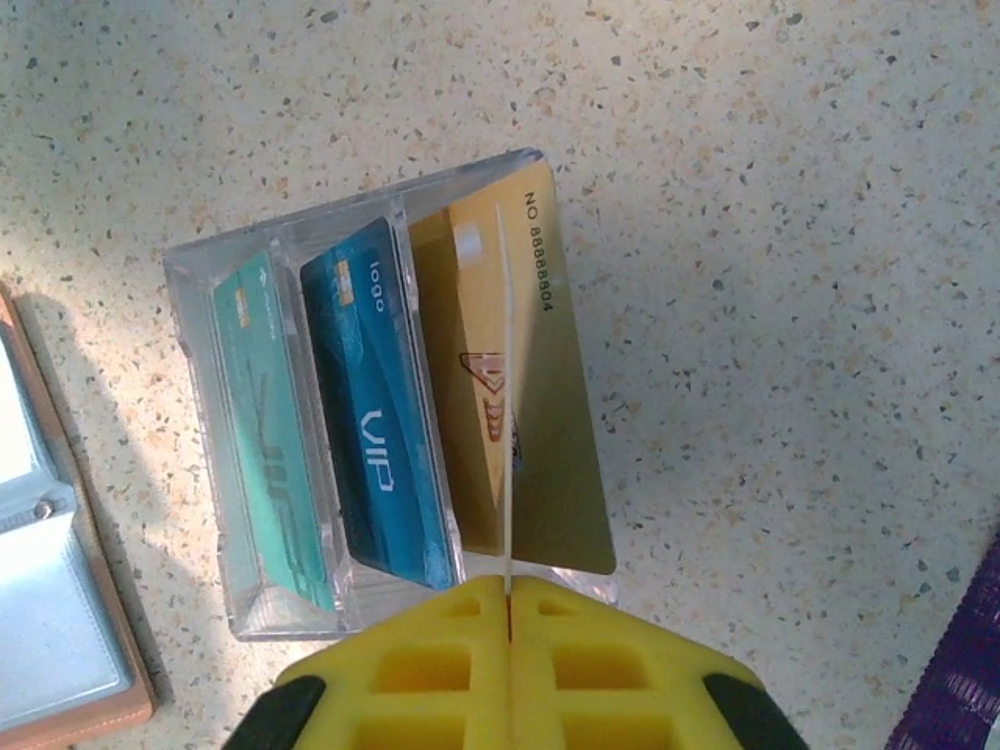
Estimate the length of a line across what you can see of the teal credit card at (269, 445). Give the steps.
Actual size ~ 9.1 cm
Endpoints: (238, 270), (296, 593)
Apparent size = sqrt((296 - 238)**2 + (593 - 270)**2) = 328 px
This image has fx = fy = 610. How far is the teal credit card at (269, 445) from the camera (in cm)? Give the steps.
Depth = focal length * actual size / apparent size = 610 * 9.1 / 328 = 16.9 cm
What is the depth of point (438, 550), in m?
0.139
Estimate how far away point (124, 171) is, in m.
0.203
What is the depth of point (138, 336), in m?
0.206
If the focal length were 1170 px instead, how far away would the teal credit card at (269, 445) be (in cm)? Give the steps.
Depth = focal length * actual size / apparent size = 1170 * 9.1 / 328 = 32.5 cm
